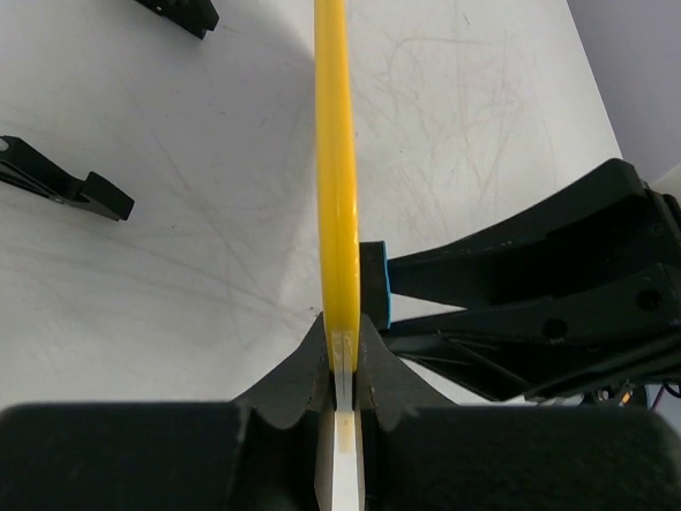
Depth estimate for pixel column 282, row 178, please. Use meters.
0.34

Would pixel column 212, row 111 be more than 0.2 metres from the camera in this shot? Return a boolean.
true

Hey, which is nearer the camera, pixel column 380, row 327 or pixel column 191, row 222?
pixel column 380, row 327

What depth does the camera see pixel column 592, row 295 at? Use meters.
0.16

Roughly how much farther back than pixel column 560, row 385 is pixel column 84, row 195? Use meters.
0.04

